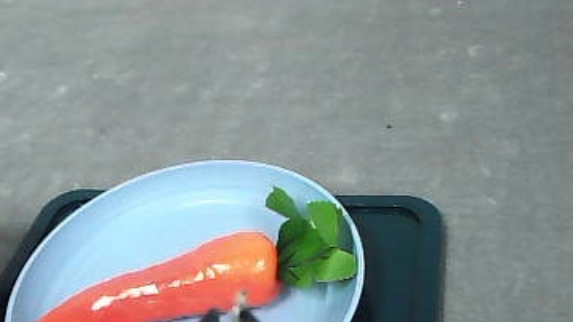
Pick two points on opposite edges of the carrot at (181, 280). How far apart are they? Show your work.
True size ≈ 12.0 cm
Edge pixels: (61, 303), (277, 263)
Size in the image = sqrt((277 - 61)^2 + (303 - 263)^2) = 220 px
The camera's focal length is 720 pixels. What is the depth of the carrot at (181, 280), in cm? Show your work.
Depth = focal length * true size / size in the image = 720 * 12.0 / 220 = 39.3 cm
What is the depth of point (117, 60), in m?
0.66
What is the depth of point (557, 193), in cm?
42.8
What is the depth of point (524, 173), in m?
0.45
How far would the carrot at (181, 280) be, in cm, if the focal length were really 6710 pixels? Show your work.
Depth = focal length * true size / size in the image = 6710 * 12.0 / 220 = 366.0 cm
